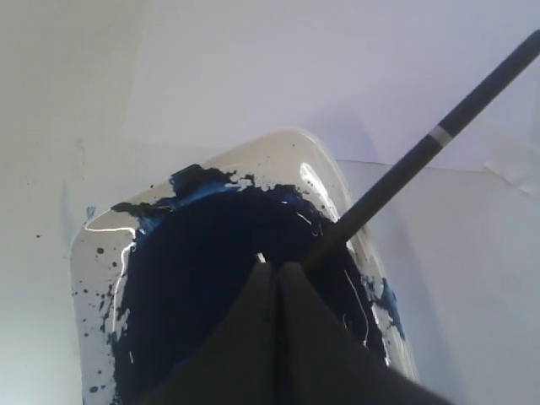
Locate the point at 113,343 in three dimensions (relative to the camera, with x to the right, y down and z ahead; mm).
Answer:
(-116, 118, 313)

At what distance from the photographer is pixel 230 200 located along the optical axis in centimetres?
28.1

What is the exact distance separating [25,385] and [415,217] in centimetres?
37.2

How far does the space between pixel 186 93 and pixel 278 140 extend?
119mm

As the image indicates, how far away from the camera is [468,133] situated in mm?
218

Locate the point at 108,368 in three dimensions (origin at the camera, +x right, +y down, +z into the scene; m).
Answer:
(-0.118, 0.134, 0.308)

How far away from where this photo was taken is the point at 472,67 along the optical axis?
0.733 ft

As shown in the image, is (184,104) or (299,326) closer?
(299,326)

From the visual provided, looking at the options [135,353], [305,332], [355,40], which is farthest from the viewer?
[135,353]

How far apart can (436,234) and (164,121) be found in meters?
0.22

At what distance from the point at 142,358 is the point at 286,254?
0.14m

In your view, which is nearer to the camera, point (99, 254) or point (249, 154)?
point (249, 154)

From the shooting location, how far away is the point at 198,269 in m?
0.28

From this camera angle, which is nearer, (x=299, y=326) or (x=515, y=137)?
(x=299, y=326)

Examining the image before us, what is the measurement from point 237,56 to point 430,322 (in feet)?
0.72

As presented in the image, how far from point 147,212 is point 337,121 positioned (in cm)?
15.6

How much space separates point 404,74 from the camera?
0.793 feet

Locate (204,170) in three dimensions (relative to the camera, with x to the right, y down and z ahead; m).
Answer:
(-0.044, -0.010, 0.285)

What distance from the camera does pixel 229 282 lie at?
27.1 cm

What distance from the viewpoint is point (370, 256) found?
8.63 inches

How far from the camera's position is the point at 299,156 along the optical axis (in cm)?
24.5

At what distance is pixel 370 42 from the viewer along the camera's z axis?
0.842 ft

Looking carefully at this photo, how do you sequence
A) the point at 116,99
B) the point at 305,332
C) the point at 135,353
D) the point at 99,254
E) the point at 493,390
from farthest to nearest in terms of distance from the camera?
the point at 116,99
the point at 99,254
the point at 135,353
the point at 493,390
the point at 305,332
